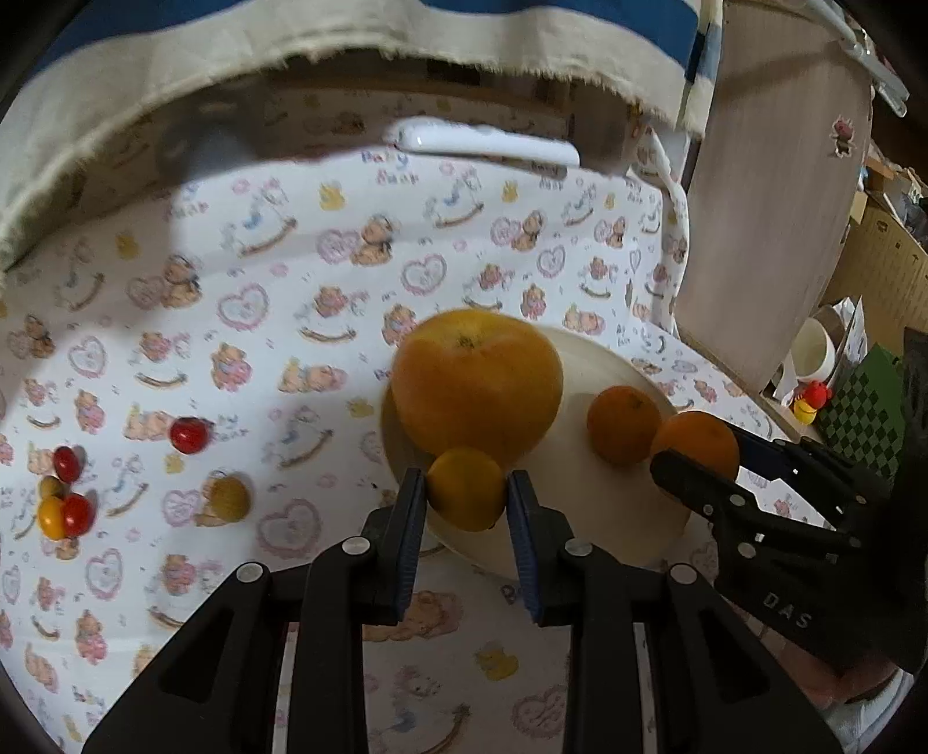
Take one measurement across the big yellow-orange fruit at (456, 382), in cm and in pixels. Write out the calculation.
Real span: about 7.9 cm
Endpoints: (393, 370), (560, 402)
Span in pixels = sqrt((560 - 393)^2 + (402 - 370)^2) = 170 px
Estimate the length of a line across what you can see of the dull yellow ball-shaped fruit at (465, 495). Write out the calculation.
Real span: about 2.8 cm
Endpoints: (465, 447), (465, 530)
Span in pixels = 530 - 447 = 83 px
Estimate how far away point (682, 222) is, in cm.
32.6
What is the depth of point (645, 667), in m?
0.116
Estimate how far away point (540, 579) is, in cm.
6.8
